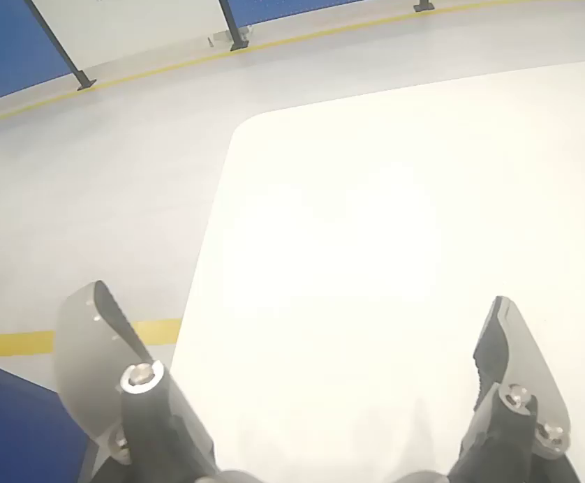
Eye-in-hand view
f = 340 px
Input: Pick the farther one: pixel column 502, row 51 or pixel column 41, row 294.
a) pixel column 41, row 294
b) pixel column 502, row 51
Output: b) pixel column 502, row 51
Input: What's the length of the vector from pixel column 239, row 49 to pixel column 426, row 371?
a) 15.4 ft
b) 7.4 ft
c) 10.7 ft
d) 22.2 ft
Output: c) 10.7 ft
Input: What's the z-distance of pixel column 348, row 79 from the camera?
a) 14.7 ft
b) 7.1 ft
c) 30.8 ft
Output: b) 7.1 ft
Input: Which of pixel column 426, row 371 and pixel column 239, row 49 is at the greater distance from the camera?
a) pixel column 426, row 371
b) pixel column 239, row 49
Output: b) pixel column 239, row 49
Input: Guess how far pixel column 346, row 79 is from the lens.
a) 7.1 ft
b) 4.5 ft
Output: a) 7.1 ft
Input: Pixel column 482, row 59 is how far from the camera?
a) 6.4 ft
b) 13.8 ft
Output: a) 6.4 ft
